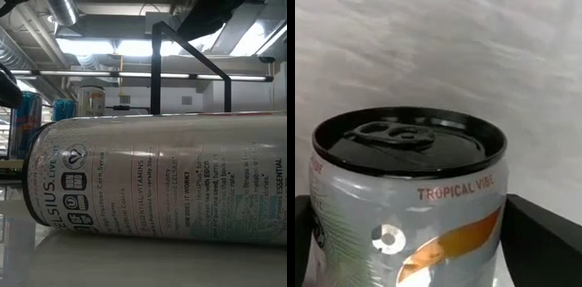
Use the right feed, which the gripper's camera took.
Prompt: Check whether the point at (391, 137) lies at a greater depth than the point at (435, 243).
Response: Yes

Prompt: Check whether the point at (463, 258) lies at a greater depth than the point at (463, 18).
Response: No

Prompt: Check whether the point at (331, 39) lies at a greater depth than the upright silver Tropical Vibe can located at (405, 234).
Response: Yes

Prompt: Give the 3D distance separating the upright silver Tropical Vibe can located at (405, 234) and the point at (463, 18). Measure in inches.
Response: Estimated: 2.7 inches.

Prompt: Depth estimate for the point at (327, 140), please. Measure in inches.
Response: Around 3.9 inches.

